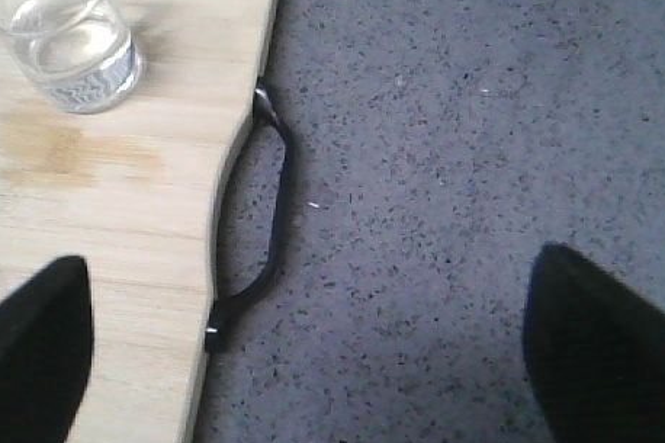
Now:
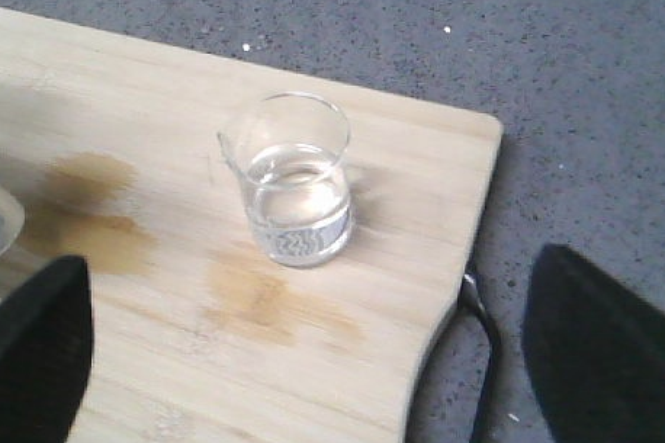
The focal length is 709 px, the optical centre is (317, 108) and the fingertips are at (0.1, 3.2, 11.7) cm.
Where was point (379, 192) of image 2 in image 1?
[166, 26]
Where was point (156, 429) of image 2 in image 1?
out of view
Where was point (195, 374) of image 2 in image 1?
out of view
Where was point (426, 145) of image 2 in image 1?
out of view
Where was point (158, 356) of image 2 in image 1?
out of view
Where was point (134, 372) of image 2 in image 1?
out of view
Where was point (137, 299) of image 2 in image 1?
out of view
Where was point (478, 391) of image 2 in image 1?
[277, 189]
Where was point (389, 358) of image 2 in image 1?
[190, 177]
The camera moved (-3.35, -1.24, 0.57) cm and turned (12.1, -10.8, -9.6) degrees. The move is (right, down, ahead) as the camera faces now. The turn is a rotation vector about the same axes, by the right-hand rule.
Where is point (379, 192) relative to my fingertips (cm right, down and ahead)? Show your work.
Match in image 1: (166, 26)
Lens distortion: small
Without the rotation = (166, 26) rotated by (-12.1, 10.8, 9.6) degrees = (305, 164)
Parallax in x = 305 - 379 = -74 px
Pixels from centre = 305 - 317 = -12 px
Depth = (focal length × move right - pixels from centre × move ahead) / parallax = (709 × (-3.35) - (-12) × 0.57) / (-74) = (-2375.15 - (-6.84)) / (-74) = -2368.31 / (-74) = 32.0 cm
Right of the camera = (x - centre x) × depth / focal length = (379 - 317) × 32.0 / 709 = 2.8 cm
Down from the camera = (y - centre y) × depth / focal length = (192 - 108) × 32.0 / 709 = 3.8 cm
Offset = (right, down, depth) - fingertips = (2.8, 3.8, 32.0) - (0.1, 3.2, 11.7) = (2.7, 0.6, 20.3) cm
Would closing now pinch that exact spot? no
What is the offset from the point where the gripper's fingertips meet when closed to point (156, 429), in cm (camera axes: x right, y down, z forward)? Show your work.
Match in image 1: out of view, so can't triangulate
Depth ≈ 25.9 cm
Right of the camera ≈ -5.8 cm
Down from the camera ≈ 11.6 cm
Offset = (right, down, depth) - fingertips = (-5.8, 11.6, 25.9) - (0.1, 3.2, 11.7) = (-5.9, 8.4, 14.2) cm
Would closing now pinch that exact spot? no
